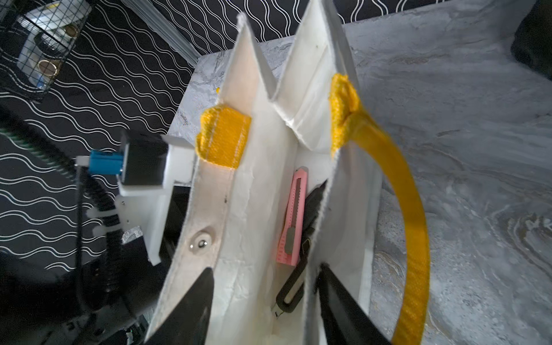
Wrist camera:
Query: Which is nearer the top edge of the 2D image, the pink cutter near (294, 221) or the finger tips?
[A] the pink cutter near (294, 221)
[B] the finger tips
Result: [A] the pink cutter near (294, 221)
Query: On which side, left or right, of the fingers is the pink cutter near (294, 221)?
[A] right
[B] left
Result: [A] right
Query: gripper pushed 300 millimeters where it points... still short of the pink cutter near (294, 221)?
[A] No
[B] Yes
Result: [A] No
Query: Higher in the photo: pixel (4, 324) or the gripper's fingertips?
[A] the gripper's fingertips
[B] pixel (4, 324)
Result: [A] the gripper's fingertips
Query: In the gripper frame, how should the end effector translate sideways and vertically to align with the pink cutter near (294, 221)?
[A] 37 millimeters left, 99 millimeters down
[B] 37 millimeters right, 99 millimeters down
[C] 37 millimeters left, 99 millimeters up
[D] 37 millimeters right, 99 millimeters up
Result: [B] 37 millimeters right, 99 millimeters down
